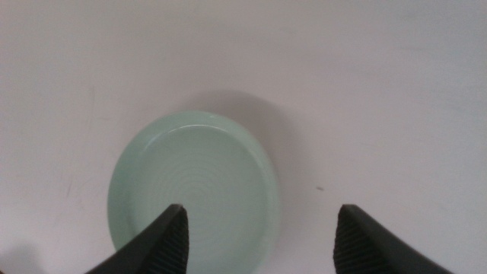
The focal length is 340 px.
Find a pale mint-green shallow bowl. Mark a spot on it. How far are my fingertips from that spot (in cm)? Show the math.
Where the fingertips would meet: at (262, 228), depth ≈ 11.9 cm
Pale mint-green shallow bowl: at (193, 164), depth ≈ 37.3 cm
Forward = object depth − fingertip depth = 37.3 − 11.9 = 25.4 cm
Right of the fingertips ≈ -6.1 cm
Down from the fingertips ≈ -0.1 cm
Total distance = √(forward² + right² + down²) = √(25.4² + (-6.1)² + (-0.1)²) = 26.1 cm
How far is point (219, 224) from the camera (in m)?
0.357
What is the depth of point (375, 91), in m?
0.325
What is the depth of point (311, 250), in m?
0.326
